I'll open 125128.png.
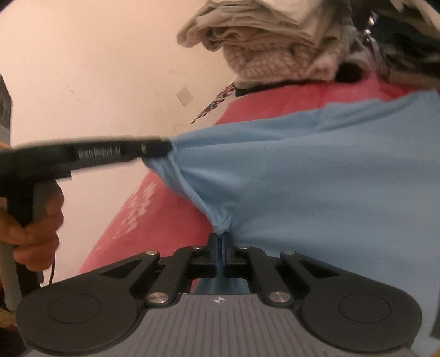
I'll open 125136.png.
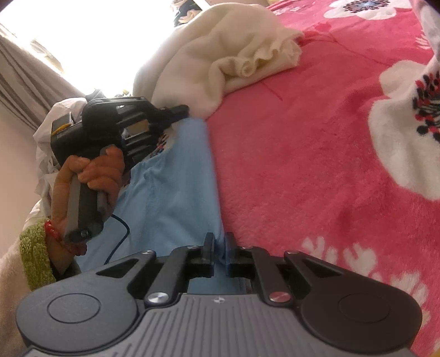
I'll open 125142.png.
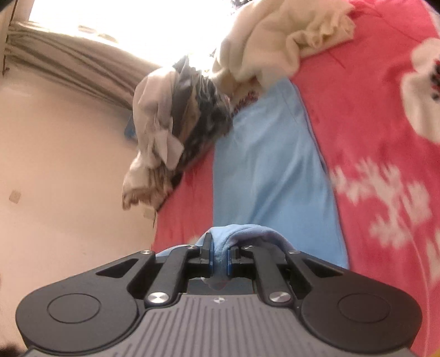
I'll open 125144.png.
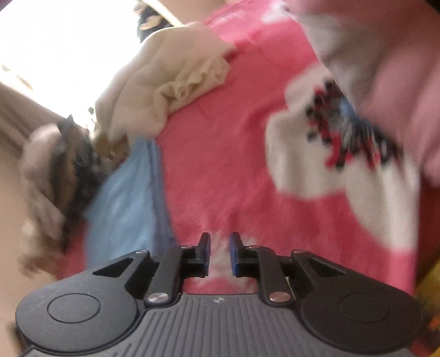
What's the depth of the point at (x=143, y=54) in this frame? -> about 349mm
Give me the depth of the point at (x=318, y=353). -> about 32mm
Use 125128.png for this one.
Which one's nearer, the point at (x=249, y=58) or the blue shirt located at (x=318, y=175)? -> the blue shirt located at (x=318, y=175)
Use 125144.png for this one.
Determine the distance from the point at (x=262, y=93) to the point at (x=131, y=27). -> about 2149mm
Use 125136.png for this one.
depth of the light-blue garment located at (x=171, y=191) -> about 245mm
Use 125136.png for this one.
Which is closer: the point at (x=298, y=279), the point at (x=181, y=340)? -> the point at (x=181, y=340)
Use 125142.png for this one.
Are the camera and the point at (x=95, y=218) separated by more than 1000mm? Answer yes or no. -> yes
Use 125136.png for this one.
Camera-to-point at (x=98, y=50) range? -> about 1647mm
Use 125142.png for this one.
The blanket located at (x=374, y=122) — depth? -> about 180mm
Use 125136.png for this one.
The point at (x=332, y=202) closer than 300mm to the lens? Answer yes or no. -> yes
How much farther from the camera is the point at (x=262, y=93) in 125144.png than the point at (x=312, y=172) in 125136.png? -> 72mm
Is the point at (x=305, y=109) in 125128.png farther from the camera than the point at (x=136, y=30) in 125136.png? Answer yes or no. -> no
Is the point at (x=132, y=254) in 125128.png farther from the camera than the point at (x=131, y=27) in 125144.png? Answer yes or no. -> no
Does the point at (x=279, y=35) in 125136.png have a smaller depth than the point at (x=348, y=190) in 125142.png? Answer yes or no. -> no
